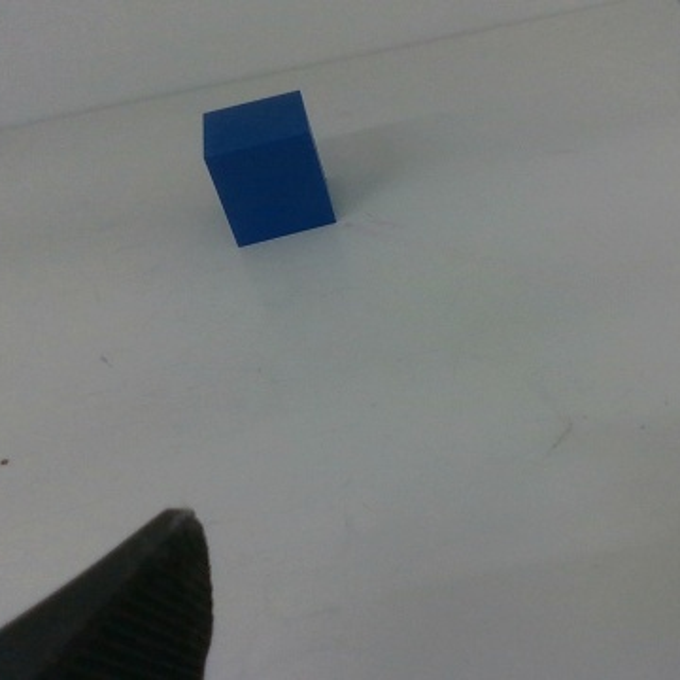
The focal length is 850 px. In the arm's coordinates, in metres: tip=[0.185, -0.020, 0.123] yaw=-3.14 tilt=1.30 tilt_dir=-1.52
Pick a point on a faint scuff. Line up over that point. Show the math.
Faint scuff: pixel (563, 435)
Where the gripper would land: below the image
Error right in the image: about 0.023 m
Error up in the image: about 0.144 m
Image right, in the arm's axes = (cos(yaw), sin(yaw)) = (cos(-3.14), sin(-3.14)) = (-1.000, -0.002)
Image up, in the arm's axes = (-sin(yaw), cos(yaw)) = (0.002, -1.000)
Move = error right * image right + error up * image up = 0.023 * (-1.000, -0.002) + 0.144 * (0.002, -1.000) = (-0.023, -0.144) m
Goal = tip + move = (0.185, -0.020) + (-0.023, -0.144) = (0.162, -0.164) m
Length of the move = sqrt((-0.023)^2 + (-0.144)^2) = 0.146 m
Lined up to begin with (within 0.02 m)? 0.146 >= 0.02, so no
